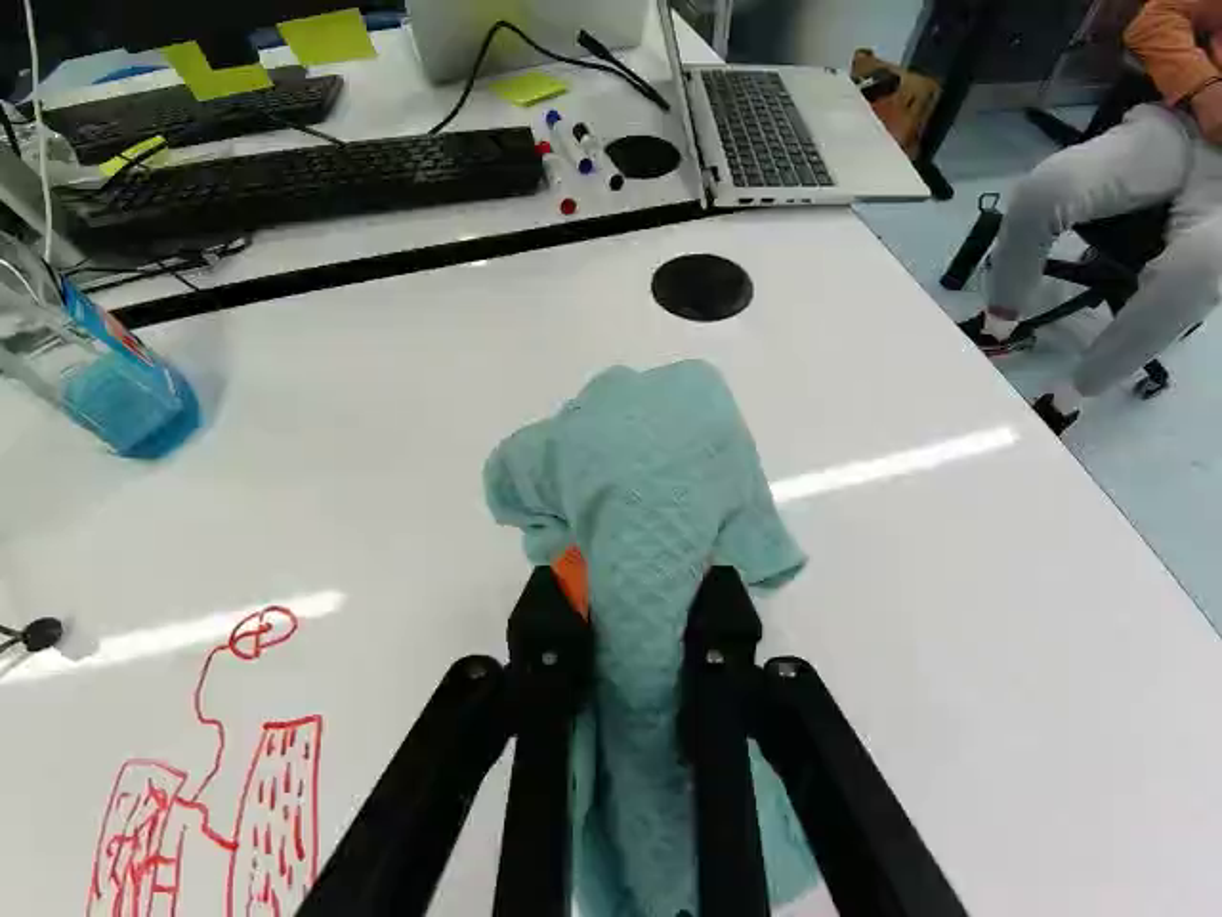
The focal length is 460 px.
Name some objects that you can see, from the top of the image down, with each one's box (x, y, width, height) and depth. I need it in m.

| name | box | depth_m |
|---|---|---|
| silver laptop | [657, 0, 273, 208] | 0.504 |
| yellow sticky note | [277, 10, 99, 55] | 0.427 |
| yellow sticky note | [160, 42, 111, 59] | 0.420 |
| brown bag | [852, 50, 89, 107] | 1.671 |
| black keyboard | [44, 67, 298, 97] | 0.528 |
| black office chair | [941, 67, 229, 332] | 1.169 |
| black keyboard | [699, 69, 135, 118] | 0.500 |
| yellow sticky note | [489, 71, 78, 36] | 0.590 |
| whiteboard marker | [546, 109, 48, 67] | 0.510 |
| whiteboard marker | [573, 122, 51, 69] | 0.505 |
| black keyboard | [80, 128, 464, 115] | 0.439 |

